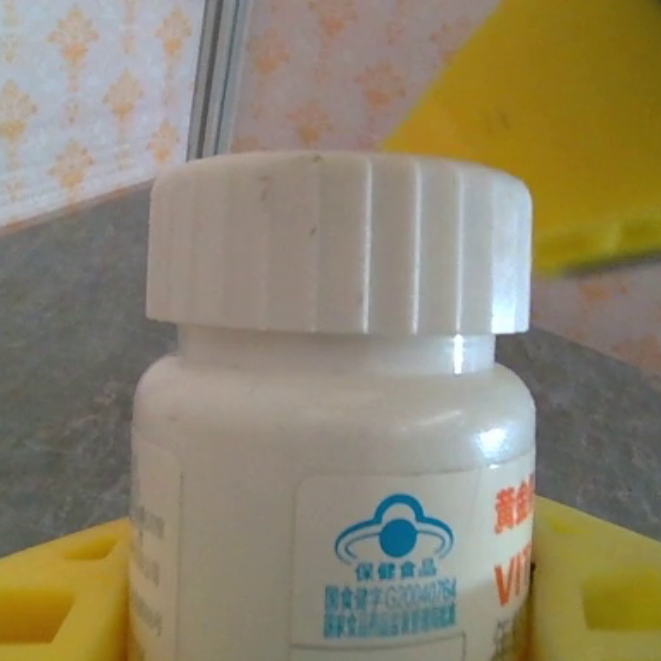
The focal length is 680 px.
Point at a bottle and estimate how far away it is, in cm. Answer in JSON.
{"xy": [333, 441], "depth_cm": 5.4}
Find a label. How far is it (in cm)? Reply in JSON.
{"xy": [405, 563], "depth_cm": 5.5}
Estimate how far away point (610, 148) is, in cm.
9.7
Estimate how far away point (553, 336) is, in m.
0.645
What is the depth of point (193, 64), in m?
0.785
